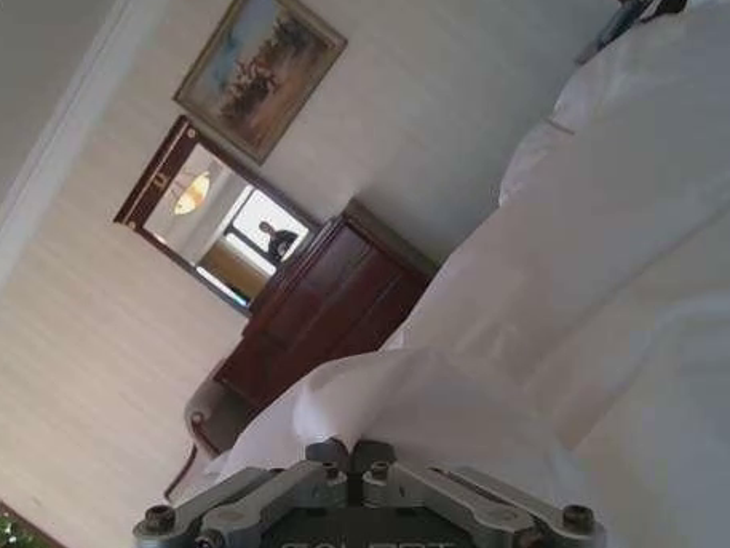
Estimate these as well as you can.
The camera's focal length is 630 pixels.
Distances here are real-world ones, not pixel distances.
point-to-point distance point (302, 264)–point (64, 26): 1.65m
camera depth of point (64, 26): 3.02m
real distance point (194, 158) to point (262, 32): 0.77m
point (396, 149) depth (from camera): 3.48m
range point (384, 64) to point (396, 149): 0.44m
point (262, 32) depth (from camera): 3.35m
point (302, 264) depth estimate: 3.18m
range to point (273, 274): 3.65m
